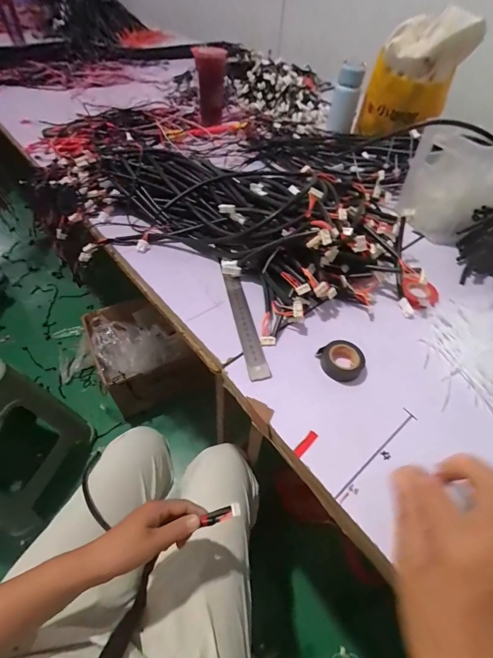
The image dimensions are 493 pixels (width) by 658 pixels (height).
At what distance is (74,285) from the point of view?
1.390 meters

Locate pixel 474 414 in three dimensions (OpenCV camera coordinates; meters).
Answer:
(0.267, 0.100, 0.364)

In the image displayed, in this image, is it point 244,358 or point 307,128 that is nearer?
point 244,358

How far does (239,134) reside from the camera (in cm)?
80.3

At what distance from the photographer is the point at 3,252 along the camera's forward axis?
146.7 centimetres

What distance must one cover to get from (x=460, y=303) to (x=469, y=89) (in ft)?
2.079

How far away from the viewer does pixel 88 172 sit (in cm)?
56.7

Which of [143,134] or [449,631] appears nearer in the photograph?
[449,631]

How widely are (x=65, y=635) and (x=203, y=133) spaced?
960 millimetres

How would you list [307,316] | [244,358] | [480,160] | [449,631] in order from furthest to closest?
1. [480,160]
2. [307,316]
3. [244,358]
4. [449,631]

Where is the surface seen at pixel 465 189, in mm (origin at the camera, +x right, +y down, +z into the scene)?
(370, -236, 525)

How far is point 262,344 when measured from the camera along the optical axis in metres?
0.409

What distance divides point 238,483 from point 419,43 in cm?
92.3

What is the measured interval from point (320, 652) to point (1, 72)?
1784mm

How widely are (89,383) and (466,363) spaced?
3.859 ft

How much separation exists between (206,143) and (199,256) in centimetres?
44.3

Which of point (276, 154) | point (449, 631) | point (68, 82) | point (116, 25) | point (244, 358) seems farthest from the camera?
point (116, 25)

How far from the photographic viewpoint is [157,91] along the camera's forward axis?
3.465 ft

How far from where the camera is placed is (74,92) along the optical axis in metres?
0.917

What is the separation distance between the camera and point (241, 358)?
0.398m

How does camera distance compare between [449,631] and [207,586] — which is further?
[207,586]

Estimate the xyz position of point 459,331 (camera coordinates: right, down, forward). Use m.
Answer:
(0.297, 0.004, 0.434)

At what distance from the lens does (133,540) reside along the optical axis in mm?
343
